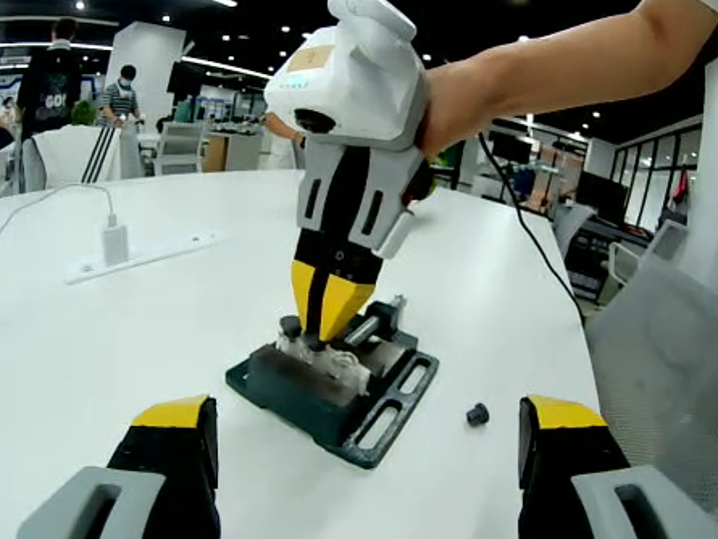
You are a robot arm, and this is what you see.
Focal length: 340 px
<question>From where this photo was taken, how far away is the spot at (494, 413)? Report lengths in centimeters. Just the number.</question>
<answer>27.0</answer>
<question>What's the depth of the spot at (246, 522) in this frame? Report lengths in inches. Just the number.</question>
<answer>5.8</answer>
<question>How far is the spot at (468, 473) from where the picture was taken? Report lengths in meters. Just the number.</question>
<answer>0.206</answer>
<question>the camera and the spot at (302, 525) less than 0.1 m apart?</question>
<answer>no</answer>
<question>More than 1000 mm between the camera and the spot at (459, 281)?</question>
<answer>no</answer>
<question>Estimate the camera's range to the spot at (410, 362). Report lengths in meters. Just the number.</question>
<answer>0.317</answer>
